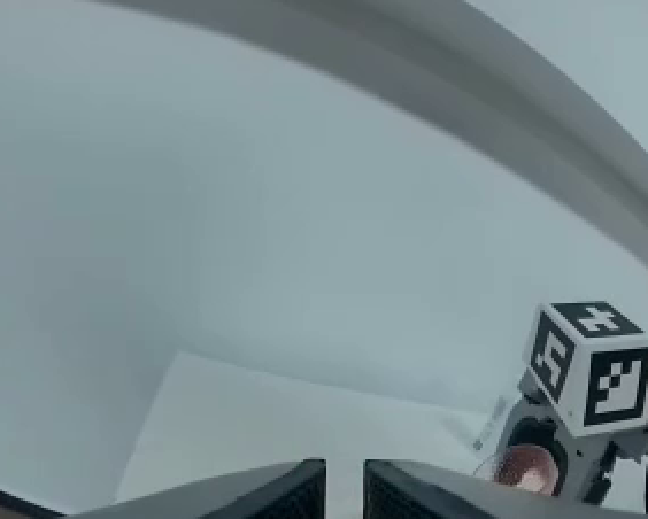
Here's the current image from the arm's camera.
need distance the spot at (x=483, y=184) to the spot at (x=451, y=391)
(in cm)
=> Looks like 49.8 cm.
Work out whether the spot at (x=451, y=391) or the spot at (x=70, y=361) is the more distant one.
=> The spot at (x=451, y=391) is further away.
Estimate how far from the lens the spot at (x=182, y=42) is. (in cm)
=> Approximately 56.1 cm.
